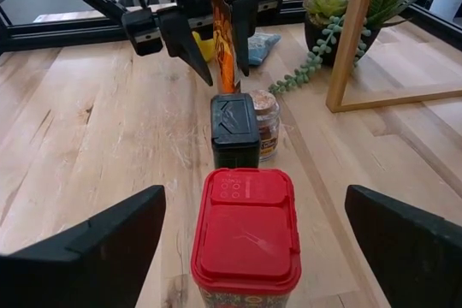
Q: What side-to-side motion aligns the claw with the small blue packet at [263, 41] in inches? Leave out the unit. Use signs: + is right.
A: 1.4
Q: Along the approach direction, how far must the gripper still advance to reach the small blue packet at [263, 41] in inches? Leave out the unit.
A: 13.9
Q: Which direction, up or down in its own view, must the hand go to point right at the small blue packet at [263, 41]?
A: up
